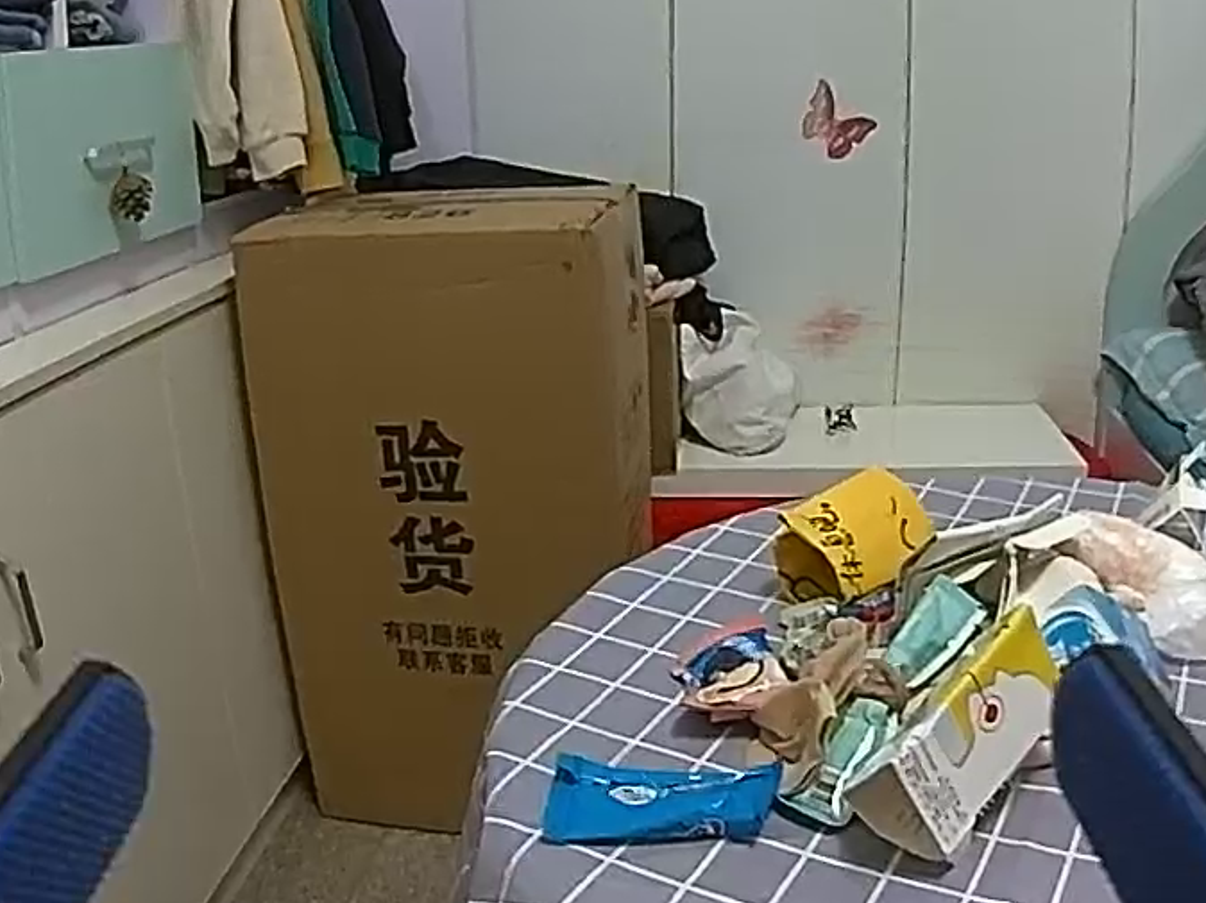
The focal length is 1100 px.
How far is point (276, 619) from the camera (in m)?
1.388
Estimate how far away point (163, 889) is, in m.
1.066
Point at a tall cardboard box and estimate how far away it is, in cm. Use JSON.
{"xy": [455, 485], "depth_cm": 127.2}
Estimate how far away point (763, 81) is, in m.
1.794
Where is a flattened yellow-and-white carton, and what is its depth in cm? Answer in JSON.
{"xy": [965, 744], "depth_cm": 38.3}
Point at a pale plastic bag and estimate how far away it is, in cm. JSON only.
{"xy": [1171, 583], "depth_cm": 52.1}
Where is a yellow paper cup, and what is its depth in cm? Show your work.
Pixel: (852, 530)
Opposite edges: (778, 577), (921, 506)
Size in pixels = √((921 - 778)² + (577 - 506)²) = 160 px
Physical size ≈ 9.3 cm
Distance from the camera = focal length · physical size / size in pixels = 1100 · 9.3 / 160 = 63.9 cm
